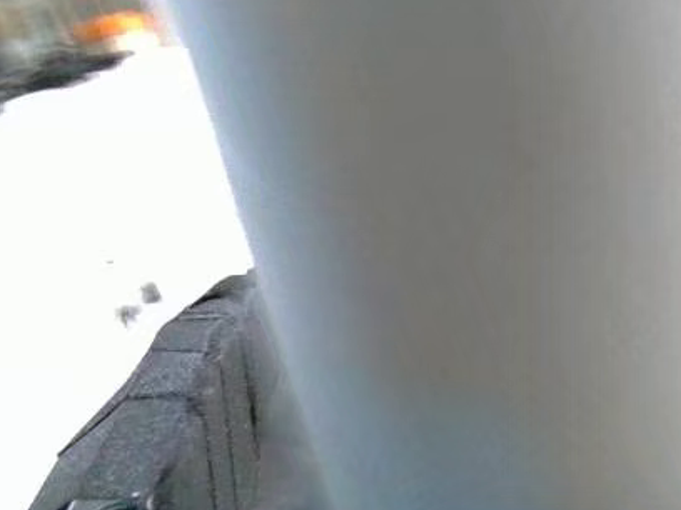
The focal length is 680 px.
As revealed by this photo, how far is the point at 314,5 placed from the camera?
0.043m

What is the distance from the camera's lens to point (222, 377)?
0.076 metres

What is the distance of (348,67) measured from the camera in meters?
0.044

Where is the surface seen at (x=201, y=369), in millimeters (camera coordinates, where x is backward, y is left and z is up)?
(-75, 15, -12)

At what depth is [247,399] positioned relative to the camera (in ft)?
0.270

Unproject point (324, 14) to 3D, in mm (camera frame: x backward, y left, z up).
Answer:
(-43, 1, 16)

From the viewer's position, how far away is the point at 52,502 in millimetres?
64

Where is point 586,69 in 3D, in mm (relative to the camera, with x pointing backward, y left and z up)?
(-42, -16, 12)

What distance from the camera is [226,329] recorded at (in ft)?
0.264

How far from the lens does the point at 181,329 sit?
82 mm

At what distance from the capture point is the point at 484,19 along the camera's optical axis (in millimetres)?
41

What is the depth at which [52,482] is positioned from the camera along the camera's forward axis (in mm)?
65
